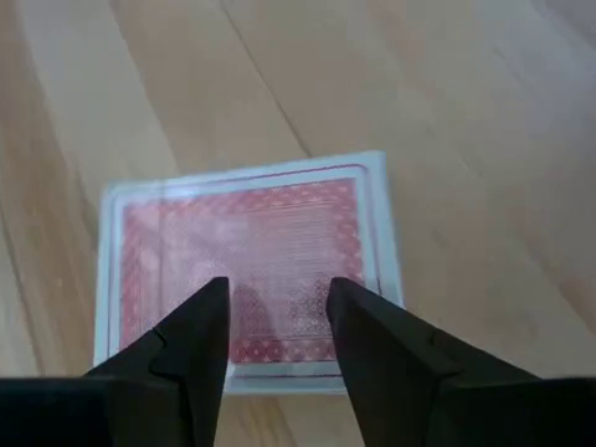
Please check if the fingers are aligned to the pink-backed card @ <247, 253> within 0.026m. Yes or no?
yes
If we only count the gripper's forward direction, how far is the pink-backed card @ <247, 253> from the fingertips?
Around 19mm to go.
